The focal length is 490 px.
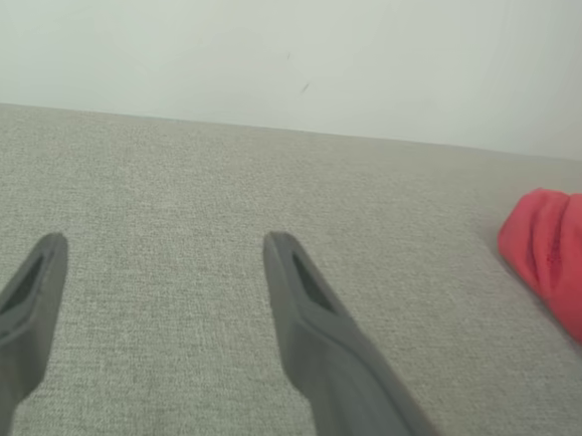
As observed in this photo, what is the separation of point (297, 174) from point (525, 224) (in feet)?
0.49

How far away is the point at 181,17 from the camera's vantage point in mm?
567

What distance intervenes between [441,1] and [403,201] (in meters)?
0.38

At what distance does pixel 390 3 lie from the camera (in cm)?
64.1

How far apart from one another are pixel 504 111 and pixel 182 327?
0.67 meters

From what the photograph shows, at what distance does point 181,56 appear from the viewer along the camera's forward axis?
0.59m

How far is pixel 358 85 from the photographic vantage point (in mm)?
681

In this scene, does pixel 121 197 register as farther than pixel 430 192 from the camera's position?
No

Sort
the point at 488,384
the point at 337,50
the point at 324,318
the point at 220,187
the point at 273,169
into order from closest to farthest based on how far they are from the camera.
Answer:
the point at 324,318, the point at 488,384, the point at 220,187, the point at 273,169, the point at 337,50

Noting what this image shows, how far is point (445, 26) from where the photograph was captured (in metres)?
0.68

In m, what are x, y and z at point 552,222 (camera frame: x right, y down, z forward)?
(0.153, 0.003, 0.338)

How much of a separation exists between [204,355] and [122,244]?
0.270 ft

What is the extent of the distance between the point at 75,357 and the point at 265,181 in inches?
8.03

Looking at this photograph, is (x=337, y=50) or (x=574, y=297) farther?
(x=337, y=50)

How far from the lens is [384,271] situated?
0.30 metres

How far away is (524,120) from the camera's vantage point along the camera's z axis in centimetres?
78.5

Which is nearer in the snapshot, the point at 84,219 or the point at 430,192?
the point at 84,219

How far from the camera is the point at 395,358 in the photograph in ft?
0.83

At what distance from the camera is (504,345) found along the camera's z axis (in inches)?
11.13

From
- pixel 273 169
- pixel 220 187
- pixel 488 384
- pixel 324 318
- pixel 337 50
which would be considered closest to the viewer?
pixel 324 318

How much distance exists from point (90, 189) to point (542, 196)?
287mm

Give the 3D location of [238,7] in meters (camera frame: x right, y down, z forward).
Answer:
(-0.062, -0.249, 0.584)

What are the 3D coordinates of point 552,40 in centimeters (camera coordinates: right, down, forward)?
(33.1, -23.1, 73.4)
